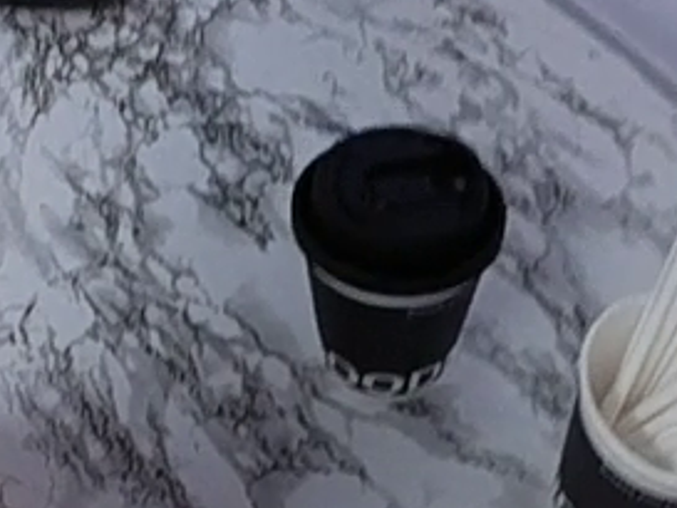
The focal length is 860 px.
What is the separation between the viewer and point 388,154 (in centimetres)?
35.6

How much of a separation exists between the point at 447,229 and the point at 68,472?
0.703 feet

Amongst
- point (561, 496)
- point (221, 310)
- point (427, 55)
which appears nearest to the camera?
point (561, 496)

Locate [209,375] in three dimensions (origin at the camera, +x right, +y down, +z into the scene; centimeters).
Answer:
(-6.5, 6.1, 42.6)

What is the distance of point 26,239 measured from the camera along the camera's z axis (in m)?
0.487

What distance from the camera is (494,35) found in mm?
631

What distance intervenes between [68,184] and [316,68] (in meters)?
0.193

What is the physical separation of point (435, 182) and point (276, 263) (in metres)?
0.151

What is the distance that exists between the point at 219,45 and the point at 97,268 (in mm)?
221

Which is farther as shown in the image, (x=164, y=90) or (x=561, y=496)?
(x=164, y=90)

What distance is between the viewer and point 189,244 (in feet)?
1.593

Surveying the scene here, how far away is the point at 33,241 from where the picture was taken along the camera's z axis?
0.485m

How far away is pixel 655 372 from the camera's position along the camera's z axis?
0.320 meters

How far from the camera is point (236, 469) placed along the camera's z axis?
39.1 centimetres

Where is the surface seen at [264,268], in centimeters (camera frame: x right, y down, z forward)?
(-4.1, 0.8, 47.4)

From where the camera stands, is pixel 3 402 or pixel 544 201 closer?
pixel 3 402

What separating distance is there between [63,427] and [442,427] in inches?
7.38

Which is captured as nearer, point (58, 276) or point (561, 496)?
point (561, 496)

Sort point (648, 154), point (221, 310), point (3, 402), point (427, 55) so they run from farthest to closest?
1. point (427, 55)
2. point (648, 154)
3. point (221, 310)
4. point (3, 402)

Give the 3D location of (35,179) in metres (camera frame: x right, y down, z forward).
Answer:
(-0.192, -0.048, 0.520)

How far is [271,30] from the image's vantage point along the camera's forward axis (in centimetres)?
62.9

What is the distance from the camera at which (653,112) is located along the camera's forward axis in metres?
0.576

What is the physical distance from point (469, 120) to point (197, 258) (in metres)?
0.208
